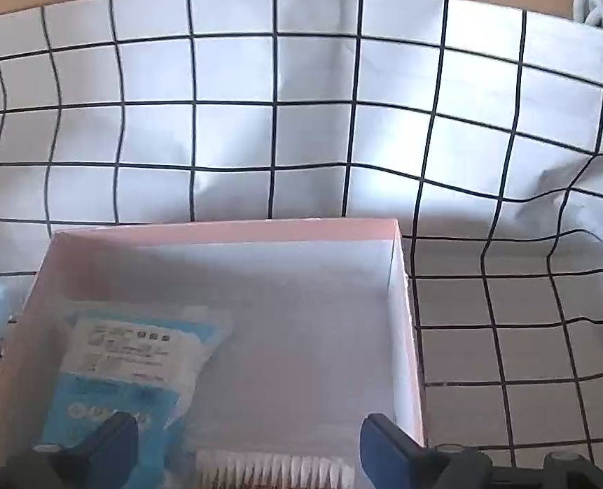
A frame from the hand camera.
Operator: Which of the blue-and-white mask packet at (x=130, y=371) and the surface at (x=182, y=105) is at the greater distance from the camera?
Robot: surface at (x=182, y=105)
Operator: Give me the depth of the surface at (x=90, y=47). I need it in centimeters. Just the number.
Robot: 27.5
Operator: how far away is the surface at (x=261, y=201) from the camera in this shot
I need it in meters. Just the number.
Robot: 0.300
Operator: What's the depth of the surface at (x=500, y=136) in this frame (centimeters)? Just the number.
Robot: 26.6
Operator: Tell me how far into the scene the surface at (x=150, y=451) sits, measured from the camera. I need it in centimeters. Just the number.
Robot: 21.1
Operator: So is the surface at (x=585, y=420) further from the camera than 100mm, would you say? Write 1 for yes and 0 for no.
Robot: 1
